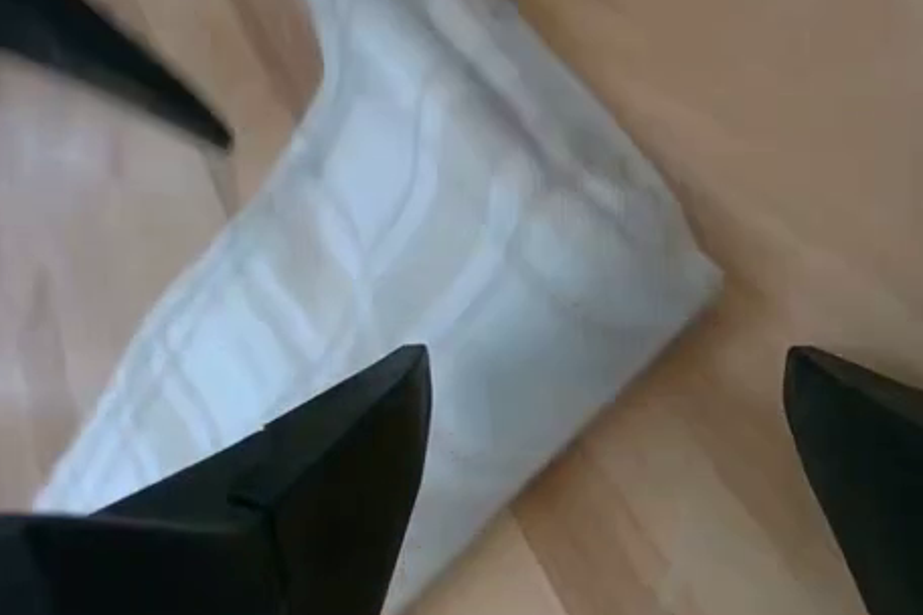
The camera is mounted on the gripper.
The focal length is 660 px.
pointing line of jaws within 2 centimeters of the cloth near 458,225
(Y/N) N.
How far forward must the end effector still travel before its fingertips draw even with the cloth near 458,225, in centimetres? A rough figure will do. 5
